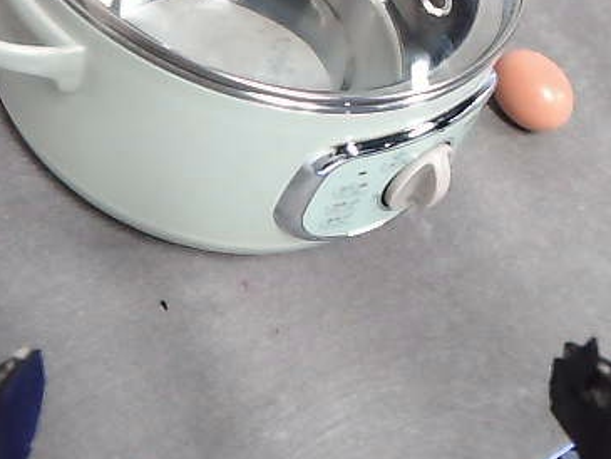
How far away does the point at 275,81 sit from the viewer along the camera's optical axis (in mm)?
448

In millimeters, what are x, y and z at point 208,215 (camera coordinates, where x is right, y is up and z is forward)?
(-43, 6, 336)

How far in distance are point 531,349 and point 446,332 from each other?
5.1 centimetres

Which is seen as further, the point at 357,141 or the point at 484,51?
the point at 484,51

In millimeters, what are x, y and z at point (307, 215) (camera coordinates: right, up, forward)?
(1, 6, 330)

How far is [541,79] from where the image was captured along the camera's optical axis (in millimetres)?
494

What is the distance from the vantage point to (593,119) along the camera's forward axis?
531mm

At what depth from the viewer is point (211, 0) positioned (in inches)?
18.30

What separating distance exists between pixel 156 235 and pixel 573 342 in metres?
0.241

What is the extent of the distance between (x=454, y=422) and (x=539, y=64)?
0.819 feet

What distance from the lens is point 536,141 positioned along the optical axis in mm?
505

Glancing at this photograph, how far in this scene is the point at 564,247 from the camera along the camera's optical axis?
0.466 meters

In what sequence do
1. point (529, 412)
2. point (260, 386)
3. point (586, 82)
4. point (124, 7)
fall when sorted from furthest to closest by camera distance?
point (586, 82) → point (124, 7) → point (529, 412) → point (260, 386)

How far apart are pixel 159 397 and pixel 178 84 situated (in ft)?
0.496

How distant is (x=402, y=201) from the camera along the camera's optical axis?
1.142ft

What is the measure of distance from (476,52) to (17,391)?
0.265 meters

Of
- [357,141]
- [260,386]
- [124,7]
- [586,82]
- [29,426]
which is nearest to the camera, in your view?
[29,426]

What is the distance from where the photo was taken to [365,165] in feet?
1.024

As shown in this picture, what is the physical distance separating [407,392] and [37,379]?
0.279m

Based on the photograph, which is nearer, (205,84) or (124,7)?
(205,84)

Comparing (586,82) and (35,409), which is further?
(586,82)

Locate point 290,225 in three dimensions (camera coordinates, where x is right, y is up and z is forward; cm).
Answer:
(-0.7, 0.2, 33.9)

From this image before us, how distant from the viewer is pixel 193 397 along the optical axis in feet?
1.160
